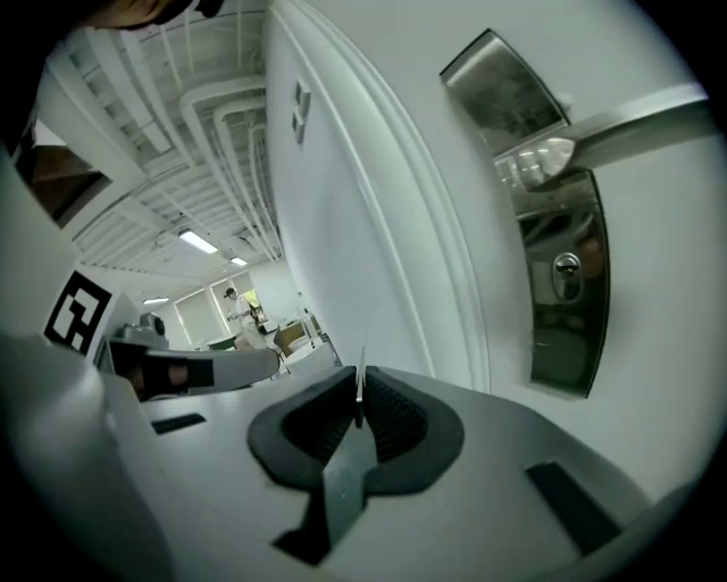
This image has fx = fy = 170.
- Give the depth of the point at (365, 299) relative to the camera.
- Approximately 47.7cm
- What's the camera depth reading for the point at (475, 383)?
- Approximately 20.8cm
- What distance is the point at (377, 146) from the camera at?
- Approximately 18.6cm
